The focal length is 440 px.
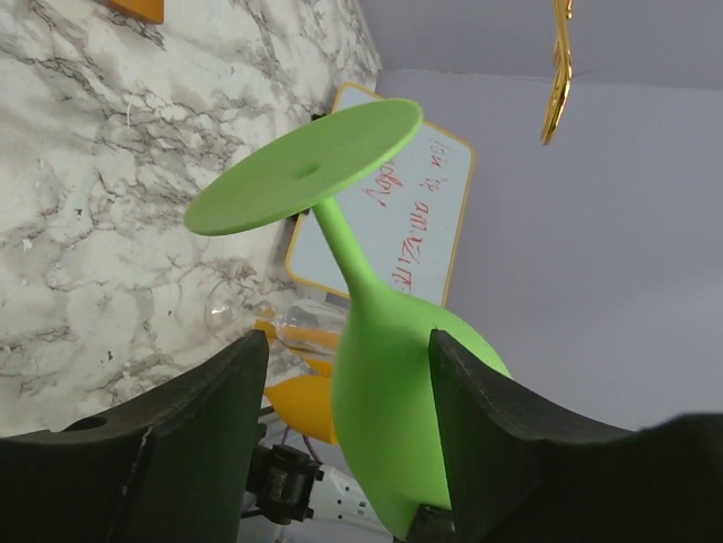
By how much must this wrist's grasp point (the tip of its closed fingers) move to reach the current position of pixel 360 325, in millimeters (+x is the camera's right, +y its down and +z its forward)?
(5, -2, 8)

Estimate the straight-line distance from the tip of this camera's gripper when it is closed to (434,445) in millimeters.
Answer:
51

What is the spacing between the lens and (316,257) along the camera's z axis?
26.50 inches

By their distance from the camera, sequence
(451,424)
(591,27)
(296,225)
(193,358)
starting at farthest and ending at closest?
(591,27) > (296,225) > (193,358) > (451,424)

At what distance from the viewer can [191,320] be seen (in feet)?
1.676

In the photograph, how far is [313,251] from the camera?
0.672 meters

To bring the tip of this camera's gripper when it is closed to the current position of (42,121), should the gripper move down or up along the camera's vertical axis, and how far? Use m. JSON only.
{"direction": "up", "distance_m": 0.129}

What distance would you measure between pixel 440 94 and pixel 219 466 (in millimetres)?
987

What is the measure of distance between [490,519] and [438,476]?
90 millimetres

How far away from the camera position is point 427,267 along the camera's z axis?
2.467ft

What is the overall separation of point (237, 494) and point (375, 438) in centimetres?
6.0

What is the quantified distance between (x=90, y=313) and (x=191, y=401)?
359mm

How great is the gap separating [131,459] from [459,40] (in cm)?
94.1

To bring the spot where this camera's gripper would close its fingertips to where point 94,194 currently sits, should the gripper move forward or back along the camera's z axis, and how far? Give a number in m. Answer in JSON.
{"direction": "forward", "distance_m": 0.211}

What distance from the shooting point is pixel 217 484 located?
3.82 inches

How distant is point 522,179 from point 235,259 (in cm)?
60.2

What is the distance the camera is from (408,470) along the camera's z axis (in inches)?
6.24

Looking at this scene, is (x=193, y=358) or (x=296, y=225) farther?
(x=296, y=225)

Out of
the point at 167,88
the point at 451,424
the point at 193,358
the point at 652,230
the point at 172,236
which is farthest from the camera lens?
the point at 652,230

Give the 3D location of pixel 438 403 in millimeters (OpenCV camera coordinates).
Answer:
(20, 34, 120)

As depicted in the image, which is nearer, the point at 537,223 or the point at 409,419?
the point at 409,419

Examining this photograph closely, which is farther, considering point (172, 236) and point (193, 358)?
point (193, 358)

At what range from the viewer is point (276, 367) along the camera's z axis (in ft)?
2.454

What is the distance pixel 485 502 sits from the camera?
2.94 inches

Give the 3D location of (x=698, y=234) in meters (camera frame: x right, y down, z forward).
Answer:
(0.591, -0.075, 0.776)

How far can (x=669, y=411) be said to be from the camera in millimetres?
756

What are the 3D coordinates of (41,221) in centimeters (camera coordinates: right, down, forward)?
(-23.9, -4.1, 32.3)
